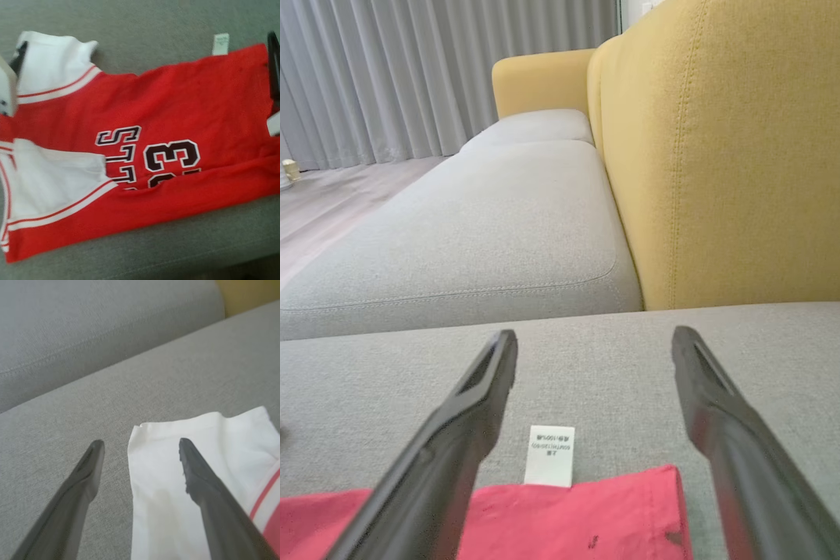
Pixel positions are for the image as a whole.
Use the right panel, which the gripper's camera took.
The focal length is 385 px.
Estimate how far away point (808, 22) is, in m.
0.336
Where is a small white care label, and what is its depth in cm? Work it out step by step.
Position in the image: (550, 455)
Edge pixels: (547, 485), (552, 425)
Span in pixels = sqrt((552 - 547)^2 + (485 - 425)^2) = 60 px
True span ≈ 3.2 cm
Depth = focal length * true span / span in pixels = 385 * 3.2 / 60 = 20.5 cm
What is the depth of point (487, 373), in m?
0.089
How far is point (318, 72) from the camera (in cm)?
306.5
